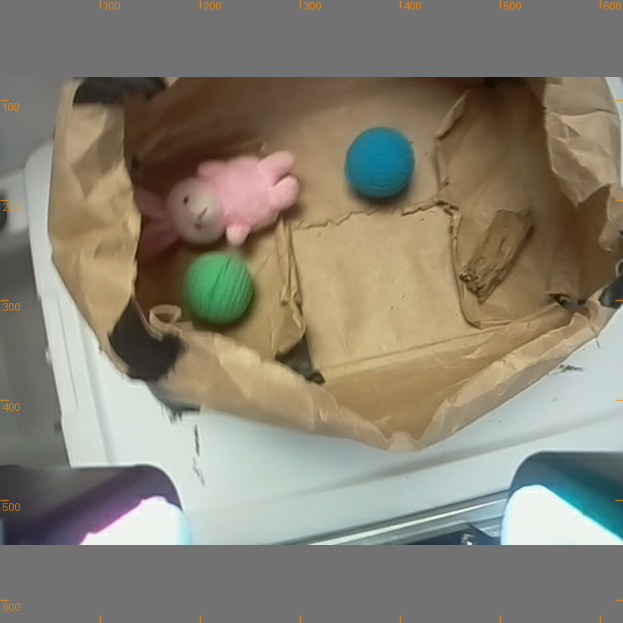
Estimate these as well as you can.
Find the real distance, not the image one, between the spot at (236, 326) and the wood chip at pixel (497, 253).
I get 164 mm.
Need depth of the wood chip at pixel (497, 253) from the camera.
It's roughly 255 mm from the lens.
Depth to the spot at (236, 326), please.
I'd say 277 mm.
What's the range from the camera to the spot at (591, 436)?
Somewhere near 247 mm.
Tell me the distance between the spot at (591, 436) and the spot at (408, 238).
165 mm
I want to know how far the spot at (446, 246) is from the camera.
About 274 mm.
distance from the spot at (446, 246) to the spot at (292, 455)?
Best guess: 162 mm.
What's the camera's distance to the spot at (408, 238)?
It's roughly 278 mm from the lens.
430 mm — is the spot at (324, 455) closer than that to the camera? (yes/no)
yes
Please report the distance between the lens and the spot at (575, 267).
I'd say 242 mm.
